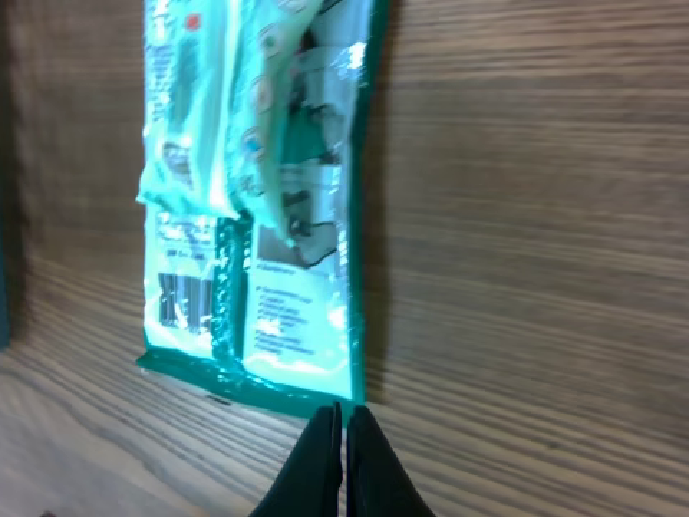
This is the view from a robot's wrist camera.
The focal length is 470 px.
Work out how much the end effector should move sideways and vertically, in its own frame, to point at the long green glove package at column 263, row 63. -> 30 mm left; 65 mm up
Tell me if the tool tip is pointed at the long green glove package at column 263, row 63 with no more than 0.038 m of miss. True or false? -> False
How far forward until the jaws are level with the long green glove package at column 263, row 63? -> Around 112 mm
